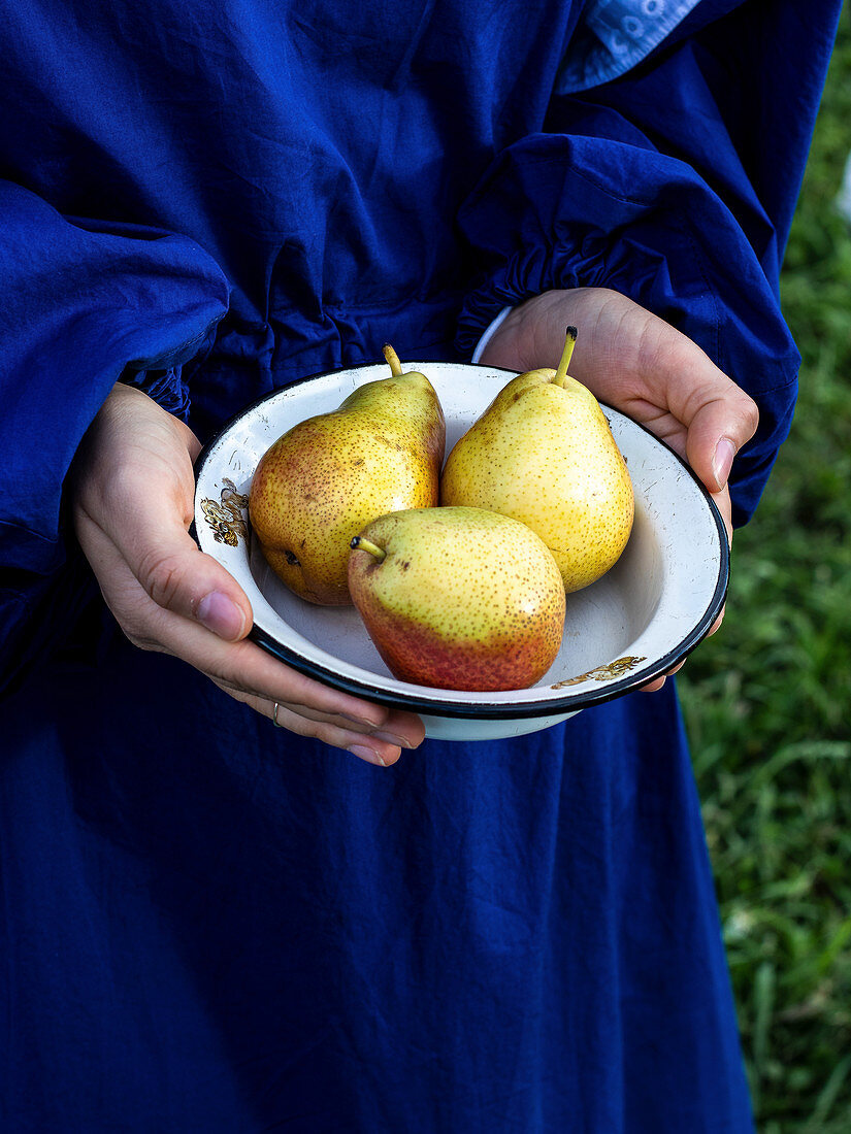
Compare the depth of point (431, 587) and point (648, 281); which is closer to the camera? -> point (431, 587)
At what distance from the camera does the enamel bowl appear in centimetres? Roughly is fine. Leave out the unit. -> 63
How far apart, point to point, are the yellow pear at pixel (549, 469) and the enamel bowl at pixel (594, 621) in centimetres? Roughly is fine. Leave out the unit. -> 7
